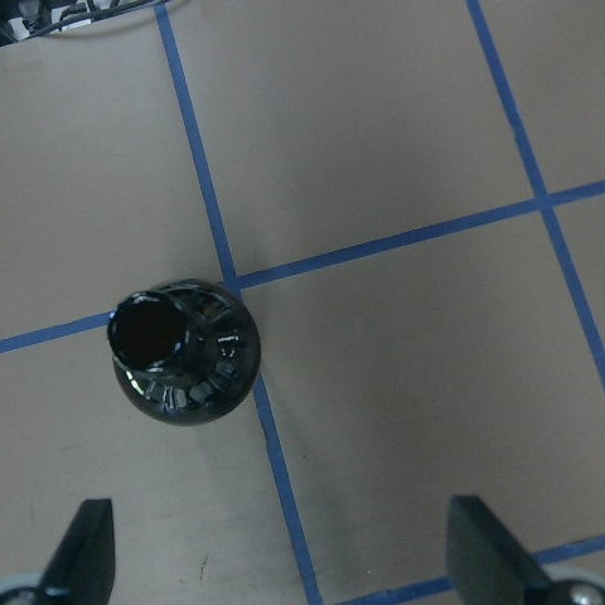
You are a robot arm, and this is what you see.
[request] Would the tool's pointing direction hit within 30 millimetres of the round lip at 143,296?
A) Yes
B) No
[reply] B)
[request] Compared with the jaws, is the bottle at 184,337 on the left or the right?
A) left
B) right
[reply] A)
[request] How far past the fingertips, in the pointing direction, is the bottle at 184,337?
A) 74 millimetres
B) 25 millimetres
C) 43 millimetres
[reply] B)
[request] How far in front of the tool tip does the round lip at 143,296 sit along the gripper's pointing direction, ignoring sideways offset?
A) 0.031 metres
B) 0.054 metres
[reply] A)
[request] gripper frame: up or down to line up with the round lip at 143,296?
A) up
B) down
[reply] A)
